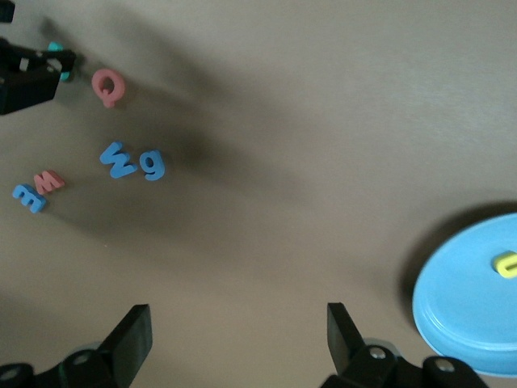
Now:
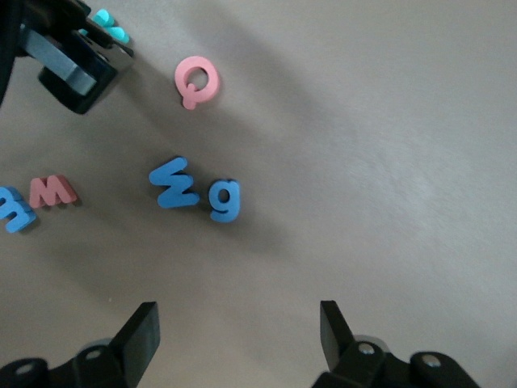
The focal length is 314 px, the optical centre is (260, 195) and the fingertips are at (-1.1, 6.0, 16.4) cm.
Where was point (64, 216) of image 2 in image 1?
[61, 195]
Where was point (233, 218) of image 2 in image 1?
[161, 175]
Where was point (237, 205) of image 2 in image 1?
[160, 166]
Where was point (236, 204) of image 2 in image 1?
[159, 166]
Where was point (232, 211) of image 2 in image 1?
[157, 171]
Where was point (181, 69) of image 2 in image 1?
[94, 80]
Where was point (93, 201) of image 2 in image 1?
[75, 182]
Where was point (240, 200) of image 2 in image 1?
[161, 162]
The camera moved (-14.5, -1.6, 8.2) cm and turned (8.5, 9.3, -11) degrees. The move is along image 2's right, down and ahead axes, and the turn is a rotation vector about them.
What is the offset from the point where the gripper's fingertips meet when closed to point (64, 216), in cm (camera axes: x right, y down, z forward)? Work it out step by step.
In image 1: (61, 195)
Lens distortion: small
Without the rotation = (61, 195) rotated by (-8.5, -9.3, 11) degrees = (-20, 196)
Disparity in x = -20 - 64 = -84 px
Pixels from centre = -20 - 260 = -280 px
Depth = (focal length * move right - pixels from centre * move ahead) / disparity = (314 * (-14.5) - (-280) * 8.2) / (-84) = (-4553 - (-2296)) / (-84) = -2257 / (-84) = 26.9 cm
Right of the camera: about -17.0 cm
Down from the camera: about 1.8 cm
From the fingertips = (right, down, depth) - fingertips = (-17.0, 1.8, 26.9) - (-1.1, 6.0, 16.4) = (-15.9, -4.2, 10.5) cm
Between the fingers? no
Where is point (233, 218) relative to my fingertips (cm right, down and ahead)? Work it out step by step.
In image 1: (161, 175)
Lens distortion: small
Without the rotation = (161, 175) rotated by (-8.5, -9.3, 11) degrees = (104, 197)
Disparity in x = 104 - 233 = -129 px
Pixels from centre = 104 - 260 = -156 px
Depth = (focal length * move right - pixels from centre * move ahead) / disparity = (314 * (-14.5) - (-156) * 8.2) / (-129) = (-4553 - (-1279.2)) / (-129) = -3273.8 / (-129) = 25.4 cm
Right of the camera = (x - centre x) * depth / focal length = (233 - 260) * 25.4 / 314 = -2.2 cm
Down from the camera = (y - centre y) * depth / focal length = (218 - 195) * 25.4 / 314 = 1.9 cm
From the fingertips = (right, down, depth) - fingertips = (-2.2, 1.9, 25.4) - (-1.1, 6.0, 16.4) = (-1.1, -4.1, 9.0) cm
Between the fingers? no
